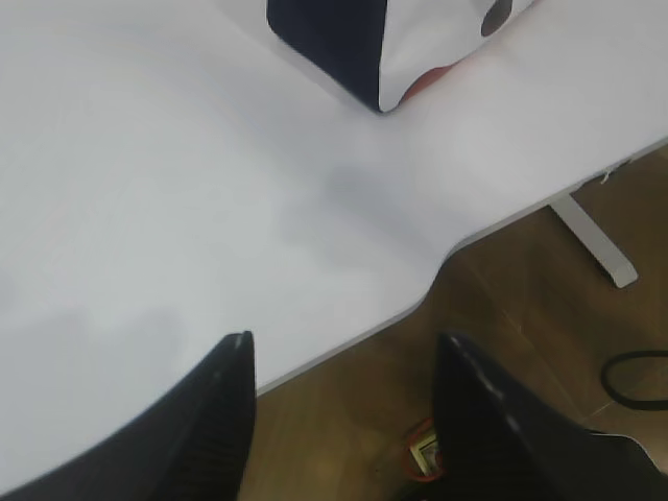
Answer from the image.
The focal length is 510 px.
Input: Is the gripper more to the left than the bag located at (386, 49) is? Return JSON.
Output: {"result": true}
Input: How far ahead along the tool axis is the bag located at (386, 49) from the TCP (cm)? Return JSON.
Output: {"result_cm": 25.5}
Input: how far is the bag located at (386, 49) off the gripper line vertically in the hand cam
[cm] Return JSON. Use signs: + is down.
Output: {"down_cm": -6.8}
